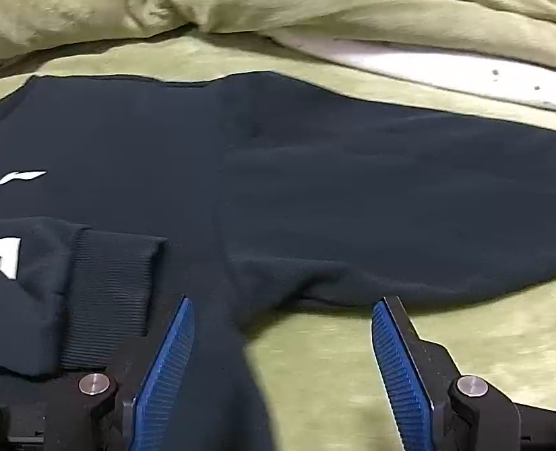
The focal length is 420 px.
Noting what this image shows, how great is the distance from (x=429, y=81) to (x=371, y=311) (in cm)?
28.8

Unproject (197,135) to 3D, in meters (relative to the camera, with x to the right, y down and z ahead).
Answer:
(-0.065, -0.072, 0.326)

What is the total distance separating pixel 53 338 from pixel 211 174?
0.518 feet

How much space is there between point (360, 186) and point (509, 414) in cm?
22.7

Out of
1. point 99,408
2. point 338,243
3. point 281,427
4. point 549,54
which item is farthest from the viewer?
point 549,54

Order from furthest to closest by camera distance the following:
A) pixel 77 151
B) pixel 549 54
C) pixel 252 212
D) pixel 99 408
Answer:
1. pixel 549 54
2. pixel 77 151
3. pixel 252 212
4. pixel 99 408

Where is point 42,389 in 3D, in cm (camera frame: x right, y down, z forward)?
(-12.8, 9.1, 18.7)

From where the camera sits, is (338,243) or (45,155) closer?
(338,243)

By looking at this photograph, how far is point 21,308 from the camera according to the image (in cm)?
21.7

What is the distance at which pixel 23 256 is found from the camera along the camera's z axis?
9.57 inches

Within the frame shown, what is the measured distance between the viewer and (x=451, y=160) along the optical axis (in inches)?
12.10

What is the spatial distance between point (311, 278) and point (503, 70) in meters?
0.35

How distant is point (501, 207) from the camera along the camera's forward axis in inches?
10.74

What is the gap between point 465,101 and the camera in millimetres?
389

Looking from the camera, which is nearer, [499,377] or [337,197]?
[499,377]

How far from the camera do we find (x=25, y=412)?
72 millimetres

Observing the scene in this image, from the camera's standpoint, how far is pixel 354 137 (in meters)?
0.32

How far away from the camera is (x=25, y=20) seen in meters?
0.39

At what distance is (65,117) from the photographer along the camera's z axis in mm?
355

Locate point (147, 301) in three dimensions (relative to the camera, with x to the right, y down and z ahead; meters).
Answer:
(-0.074, 0.044, 0.226)

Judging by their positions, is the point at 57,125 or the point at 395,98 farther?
the point at 395,98

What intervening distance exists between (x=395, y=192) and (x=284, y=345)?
134 millimetres

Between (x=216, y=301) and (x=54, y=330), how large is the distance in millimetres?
98
